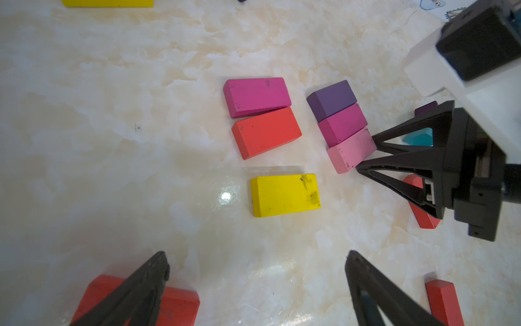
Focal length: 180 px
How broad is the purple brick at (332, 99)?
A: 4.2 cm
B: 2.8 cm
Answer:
B: 2.8 cm
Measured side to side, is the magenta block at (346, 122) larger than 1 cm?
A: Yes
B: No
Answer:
A: Yes
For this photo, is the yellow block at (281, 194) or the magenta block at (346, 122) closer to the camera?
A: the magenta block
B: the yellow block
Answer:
B: the yellow block
